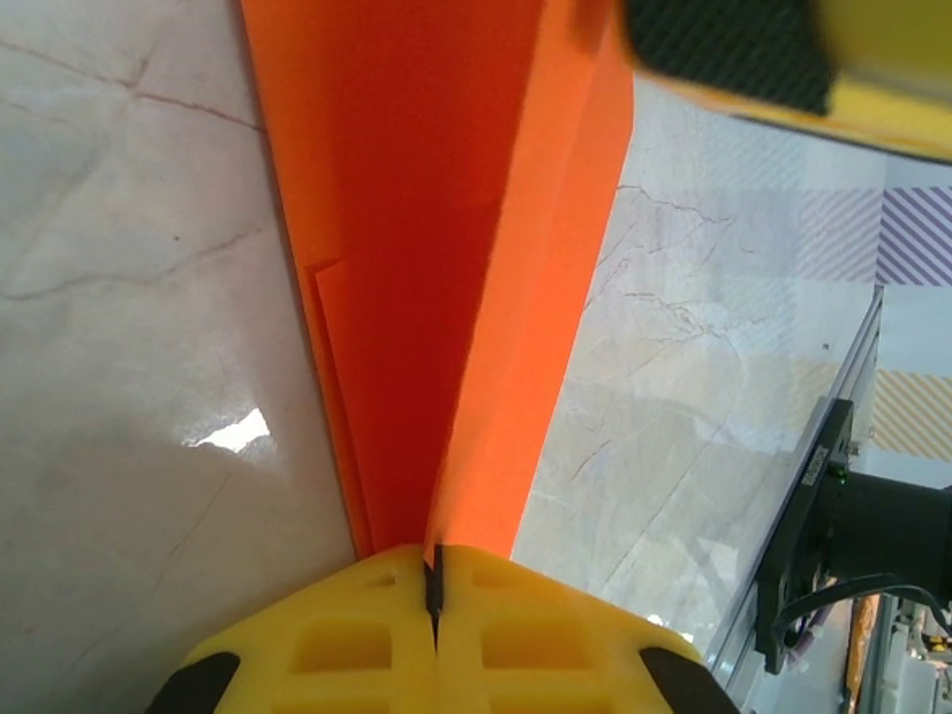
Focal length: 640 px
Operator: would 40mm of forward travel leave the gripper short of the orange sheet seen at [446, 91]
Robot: no
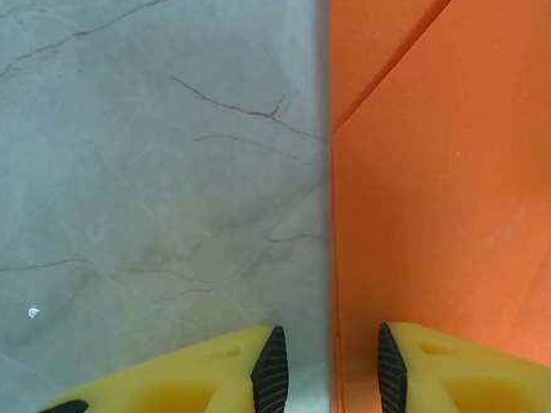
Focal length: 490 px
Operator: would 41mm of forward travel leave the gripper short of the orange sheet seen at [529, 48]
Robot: no
